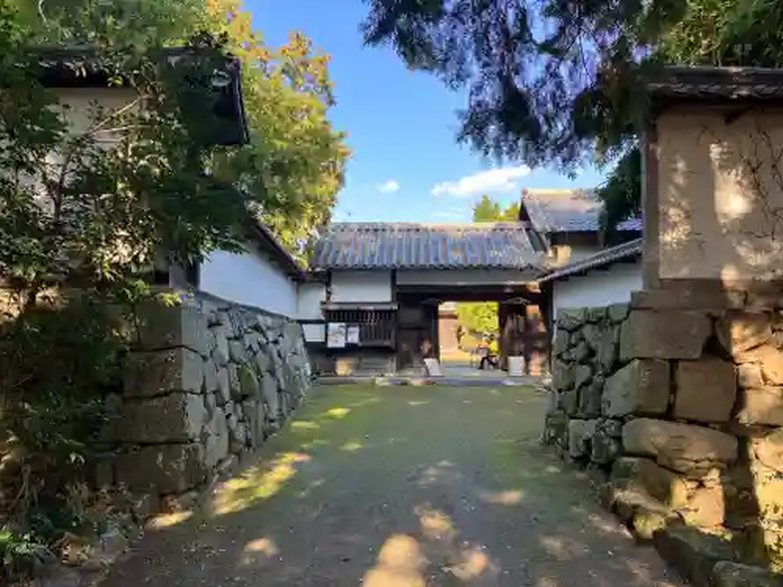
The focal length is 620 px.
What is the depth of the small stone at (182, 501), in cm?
482.0
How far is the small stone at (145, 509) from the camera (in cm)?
463.3
